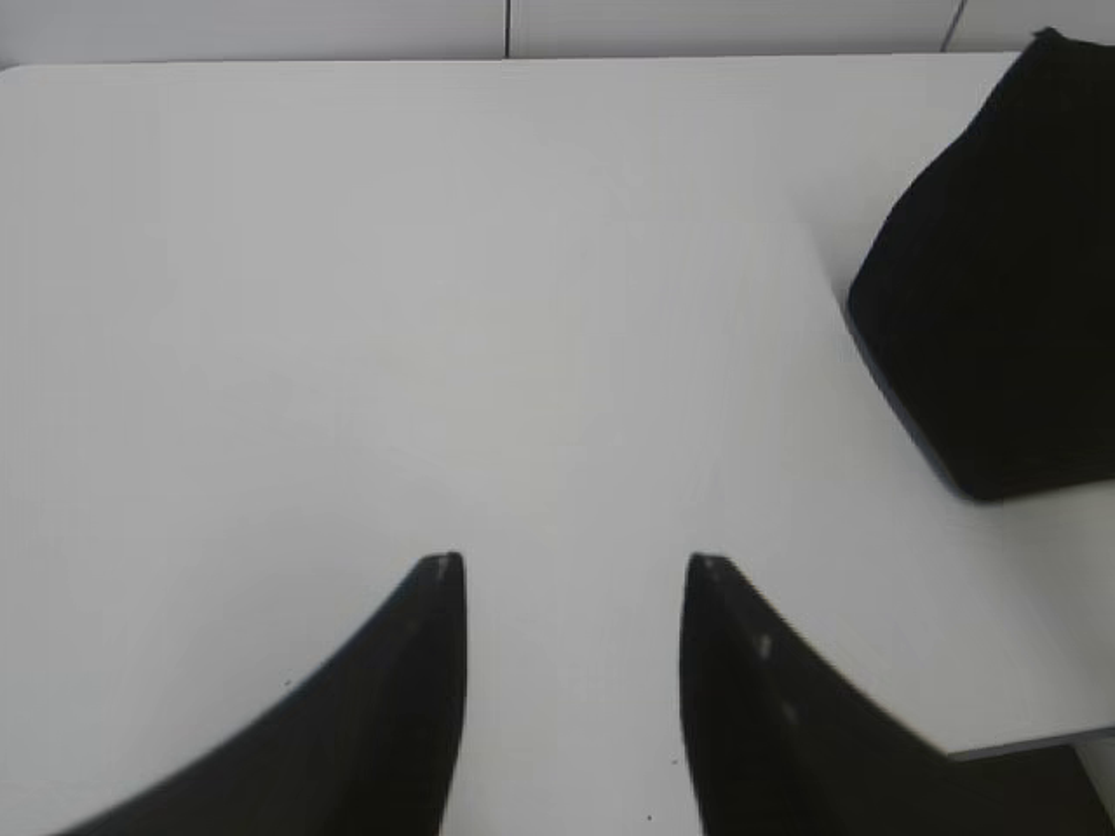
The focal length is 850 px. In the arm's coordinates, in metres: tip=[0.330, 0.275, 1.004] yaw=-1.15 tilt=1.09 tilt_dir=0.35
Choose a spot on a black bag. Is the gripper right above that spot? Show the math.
Black bag: pixel (1011, 295)
Where the gripper would land: below the image
Offset right in the image ≈ 0.205 m
Offset up in the image ≈ 0.223 m
Image right, in the arm's axes = (cos(yaw), sin(yaw)) = (cos(-1.15), sin(-1.15)) = (0.408, -0.913)
Image up, in the arm's axes = (-sin(yaw), cos(yaw)) = (0.913, 0.408)
Move = offset right · image right + offset up · image up = 0.205 · (0.408, -0.913) + 0.223 · (0.913, 0.408) = (0.287, -0.096) m
Goal = tip + move = (0.330, 0.275) + (0.287, -0.096) = (0.617, 0.179) m
Distance to move = √(0.287² + (-0.096)²) = 0.303 m
Lined up (within 0.02 m)? 0.303 ≥ 0.02, so no
